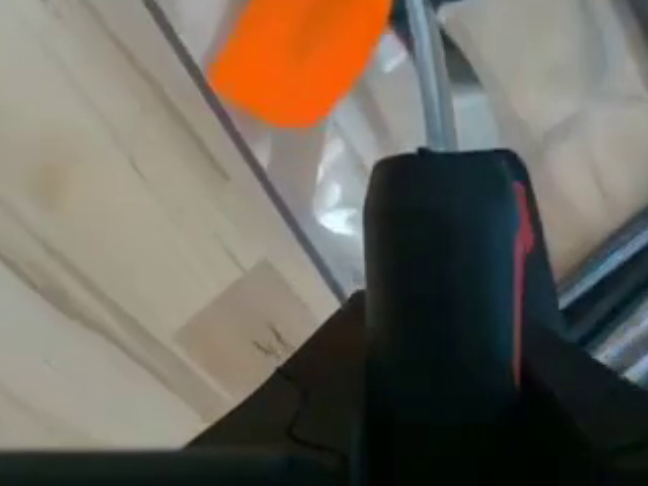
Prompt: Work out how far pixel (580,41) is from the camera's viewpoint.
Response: 263 millimetres.

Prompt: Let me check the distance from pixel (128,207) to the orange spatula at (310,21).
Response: 87 millimetres.

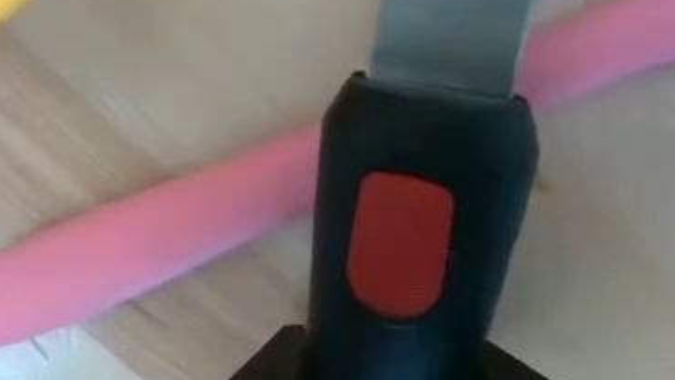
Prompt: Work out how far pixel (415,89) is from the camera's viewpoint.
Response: 73 millimetres.

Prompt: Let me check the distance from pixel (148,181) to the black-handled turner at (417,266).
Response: 55 millimetres.

